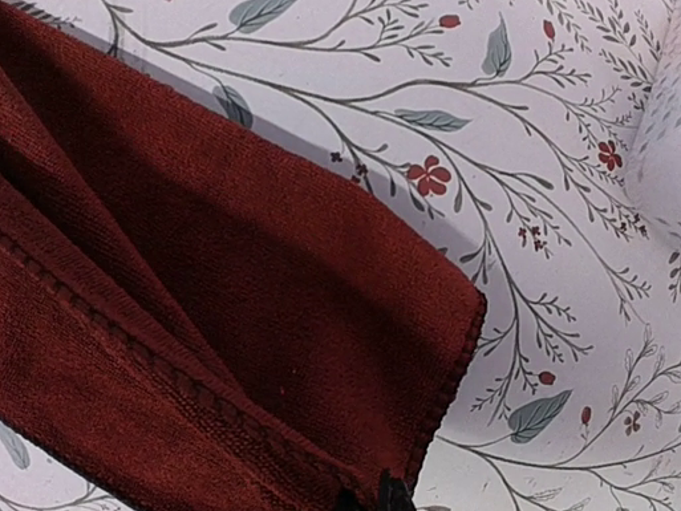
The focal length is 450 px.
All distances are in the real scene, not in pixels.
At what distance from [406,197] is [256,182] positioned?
0.053 m

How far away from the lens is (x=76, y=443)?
134 mm

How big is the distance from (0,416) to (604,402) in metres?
0.249

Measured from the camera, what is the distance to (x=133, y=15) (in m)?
0.146

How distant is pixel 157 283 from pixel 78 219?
0.110 ft

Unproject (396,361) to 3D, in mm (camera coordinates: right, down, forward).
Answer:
(18, 35, 147)

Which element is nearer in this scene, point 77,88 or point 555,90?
point 77,88

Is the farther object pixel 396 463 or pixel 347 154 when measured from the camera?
pixel 347 154

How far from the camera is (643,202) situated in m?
0.158

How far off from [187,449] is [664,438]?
223 millimetres

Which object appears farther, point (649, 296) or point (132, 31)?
point (649, 296)

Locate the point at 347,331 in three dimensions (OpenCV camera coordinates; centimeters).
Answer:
(0.2, 2.5, 14.7)

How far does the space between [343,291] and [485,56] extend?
0.111m

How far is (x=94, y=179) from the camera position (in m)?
0.137

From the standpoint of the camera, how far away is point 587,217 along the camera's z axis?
0.172 meters

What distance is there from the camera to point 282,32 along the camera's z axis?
15.5 centimetres

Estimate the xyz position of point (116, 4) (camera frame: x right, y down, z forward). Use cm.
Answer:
(-9.0, -9.9, 14.5)

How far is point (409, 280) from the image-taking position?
149mm

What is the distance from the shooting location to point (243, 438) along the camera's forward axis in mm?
96

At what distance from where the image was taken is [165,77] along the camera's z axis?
148mm

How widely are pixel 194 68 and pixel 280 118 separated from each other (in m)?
0.038
